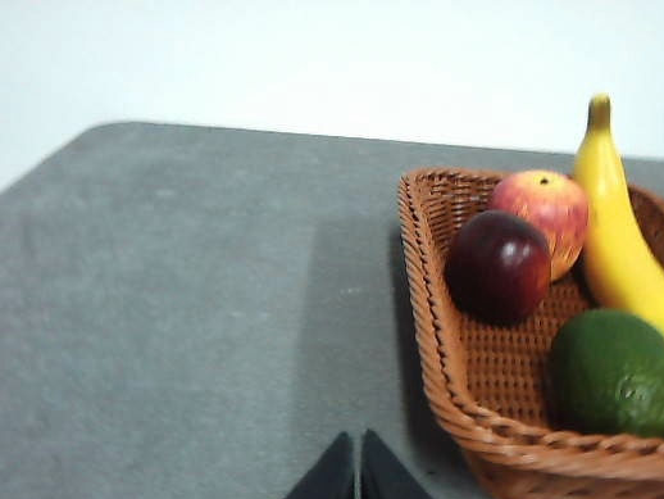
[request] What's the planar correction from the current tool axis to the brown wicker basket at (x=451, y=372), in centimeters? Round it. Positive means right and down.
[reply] (4, 3)
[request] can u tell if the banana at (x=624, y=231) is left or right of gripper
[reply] right
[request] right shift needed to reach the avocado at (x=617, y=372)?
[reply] yes
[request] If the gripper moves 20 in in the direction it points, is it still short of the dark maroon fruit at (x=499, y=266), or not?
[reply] no
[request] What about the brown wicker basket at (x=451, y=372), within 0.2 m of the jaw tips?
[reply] yes
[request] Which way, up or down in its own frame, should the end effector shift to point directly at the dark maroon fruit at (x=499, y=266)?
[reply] down
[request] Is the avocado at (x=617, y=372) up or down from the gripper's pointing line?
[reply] down
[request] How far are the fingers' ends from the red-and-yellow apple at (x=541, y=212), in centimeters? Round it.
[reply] 28
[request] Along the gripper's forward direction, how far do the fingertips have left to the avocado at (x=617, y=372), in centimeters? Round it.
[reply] 12
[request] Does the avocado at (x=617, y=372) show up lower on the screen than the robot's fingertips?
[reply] no
